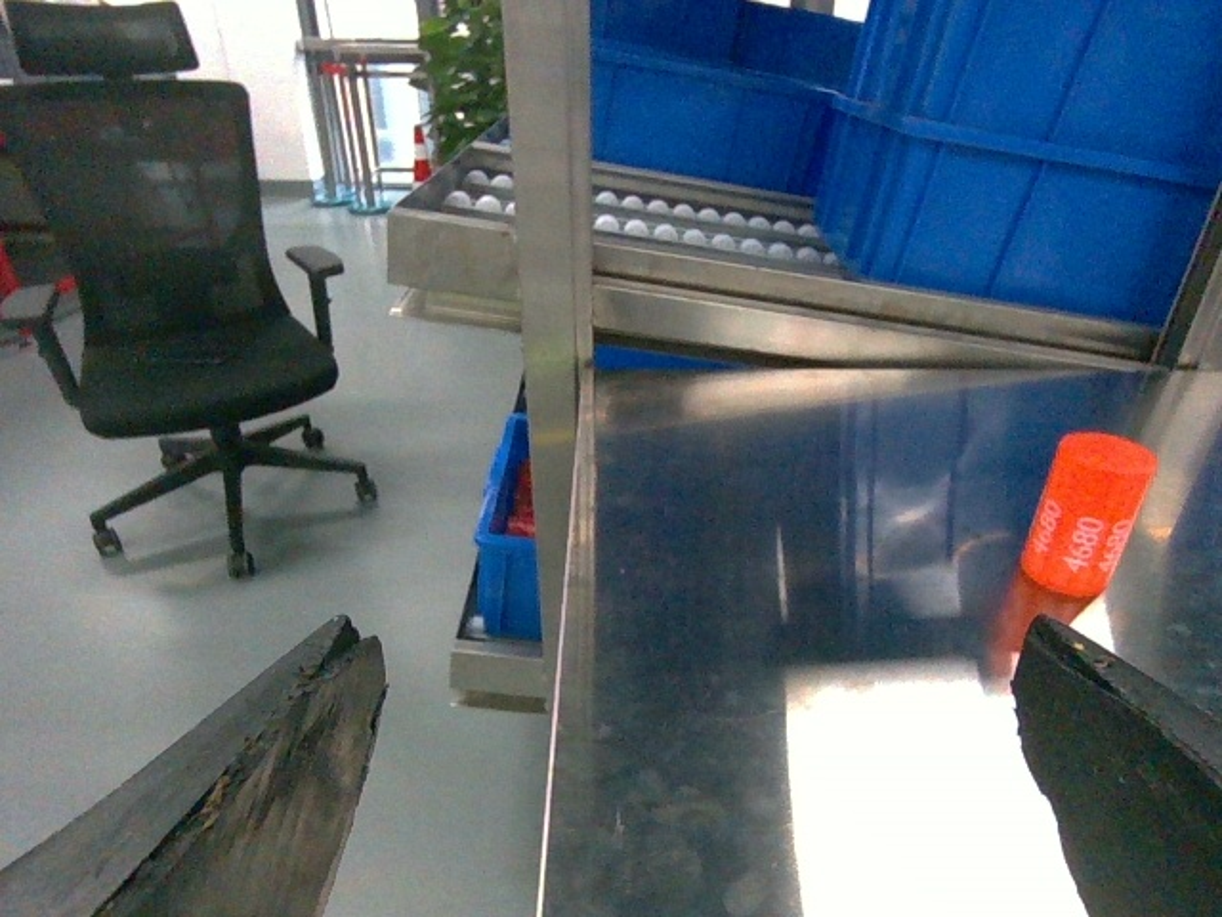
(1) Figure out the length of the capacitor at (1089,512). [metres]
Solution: Maybe 0.093 m.
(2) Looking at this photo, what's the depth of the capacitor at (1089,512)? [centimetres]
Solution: 41.2 cm from the camera.
